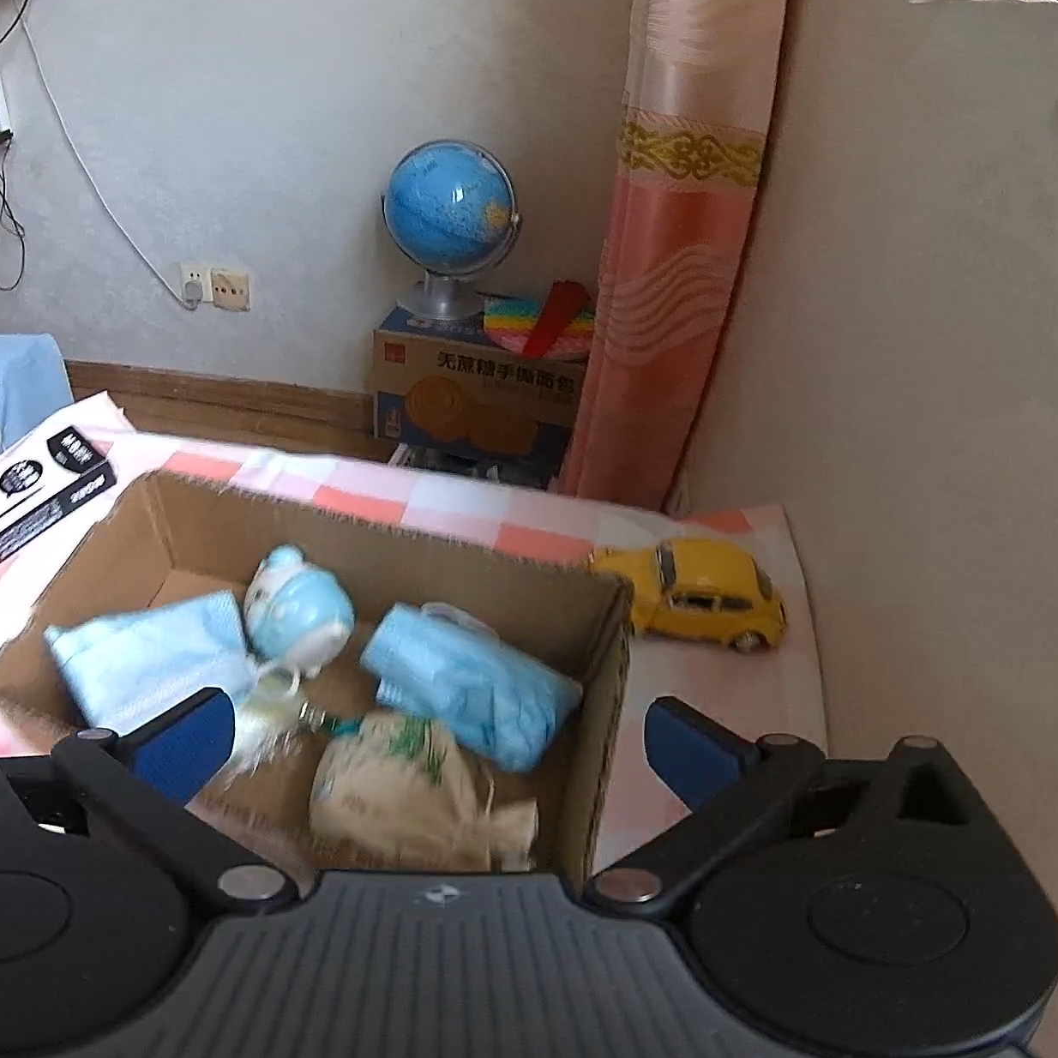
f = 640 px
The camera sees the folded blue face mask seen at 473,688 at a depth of 25 cm.
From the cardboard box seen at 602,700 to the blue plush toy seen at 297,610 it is 13 cm.
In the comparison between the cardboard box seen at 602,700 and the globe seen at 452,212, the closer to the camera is the cardboard box.
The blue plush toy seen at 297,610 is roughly 5 cm across.
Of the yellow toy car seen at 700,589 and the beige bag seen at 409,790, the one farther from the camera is the yellow toy car.
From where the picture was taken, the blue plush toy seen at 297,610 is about 26 cm away.
